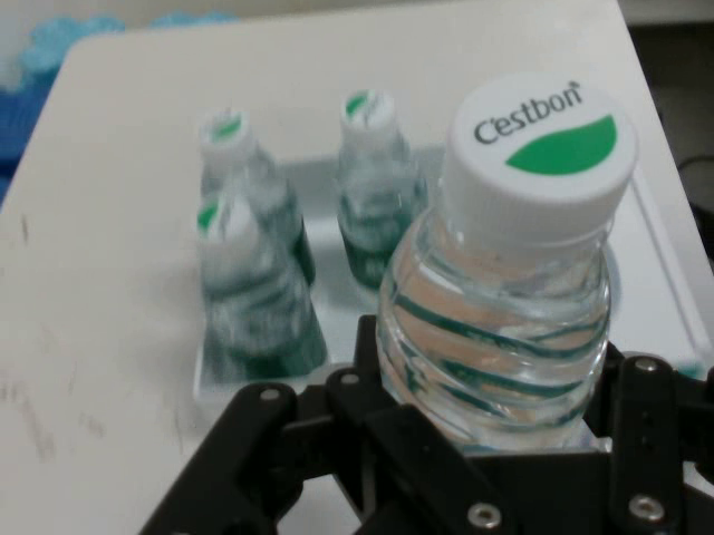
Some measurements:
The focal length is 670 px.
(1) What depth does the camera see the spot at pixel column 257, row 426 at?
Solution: 12.8 centimetres
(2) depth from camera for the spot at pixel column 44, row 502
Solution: 45.5 centimetres
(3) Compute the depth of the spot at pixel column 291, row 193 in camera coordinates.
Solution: 41.8 centimetres
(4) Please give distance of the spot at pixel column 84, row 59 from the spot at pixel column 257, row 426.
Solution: 73.0 centimetres
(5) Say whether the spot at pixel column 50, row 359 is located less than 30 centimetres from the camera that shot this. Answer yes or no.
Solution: No
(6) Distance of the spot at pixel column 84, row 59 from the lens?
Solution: 74.9 centimetres
